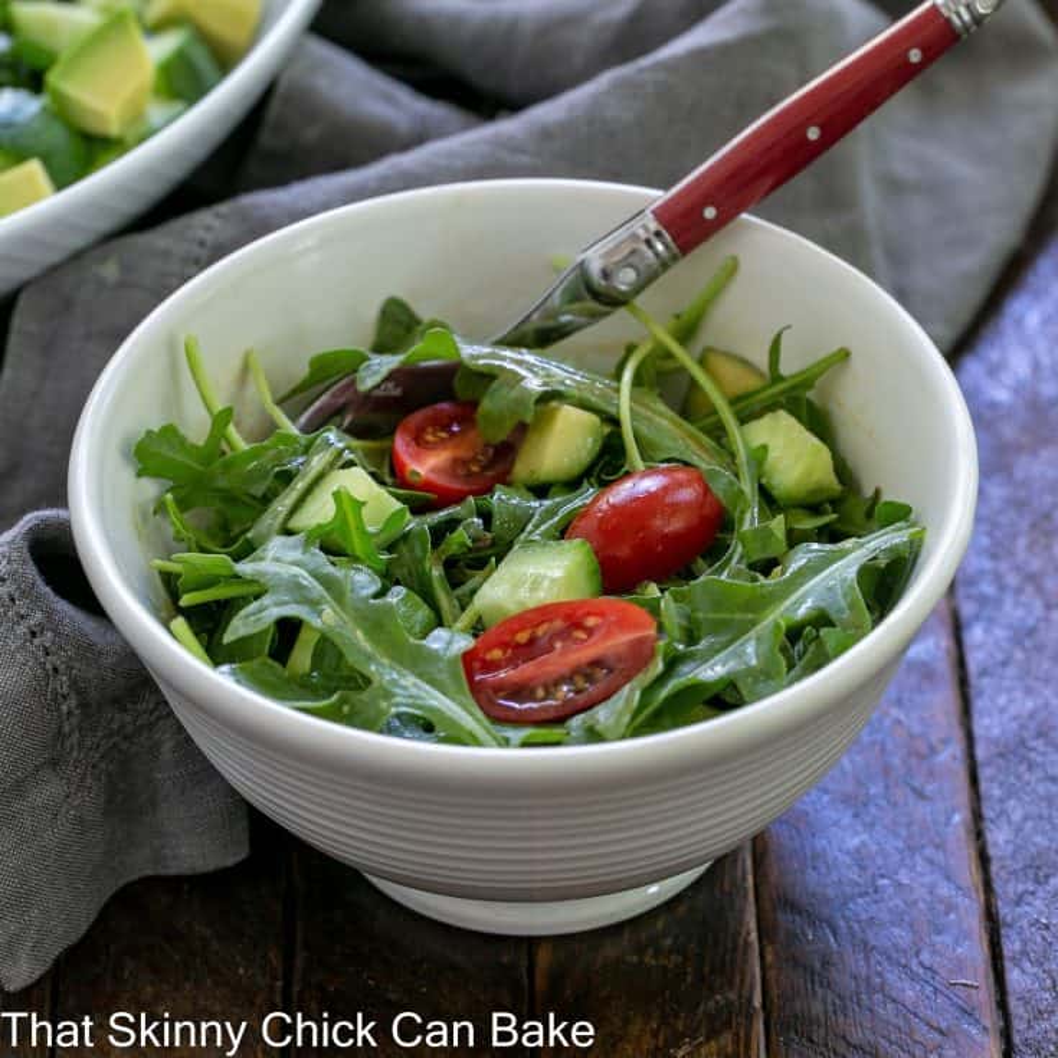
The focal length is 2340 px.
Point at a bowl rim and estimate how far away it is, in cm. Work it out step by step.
Pixel: (507, 760)
Opposite edges: (82, 559), (946, 588)
Apparent size = √((946 − 82)² + (588 − 559)²) = 864 px
Real size ≈ 12.5 cm
Distance = focal length × real size / apparent size = 2340 × 12.5 / 864 = 33.9 cm
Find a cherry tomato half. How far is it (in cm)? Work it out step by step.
Pixel: (559, 659)
Opposite edges: (471, 688), (657, 628)
Apparent size = √((657 − 471)² + (688 − 628)²) = 195 px
Real size ≈ 3.0 cm
Distance = focal length × real size / apparent size = 2340 × 3.0 / 195 = 36.0 cm
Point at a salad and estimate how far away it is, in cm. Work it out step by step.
Pixel: (526, 536)
Opposite edges: (174, 536), (917, 530)
Apparent size = √((917 − 174)² + (536 − 530)²) = 743 px
Real size ≈ 12.2 cm
Distance = focal length × real size / apparent size = 2340 × 12.2 / 743 = 38.4 cm
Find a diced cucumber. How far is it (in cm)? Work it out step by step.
Pixel: (539, 579)
Opposite edges: (474, 602), (596, 559)
Apparent size = √((596 − 474)² + (602 − 559)²) = 129 px
Real size ≈ 2.1 cm
Distance = focal length × real size / apparent size = 2340 × 2.1 / 129 = 38.1 cm
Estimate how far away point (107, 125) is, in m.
0.51
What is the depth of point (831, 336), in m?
0.42
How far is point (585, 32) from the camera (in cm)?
54.1
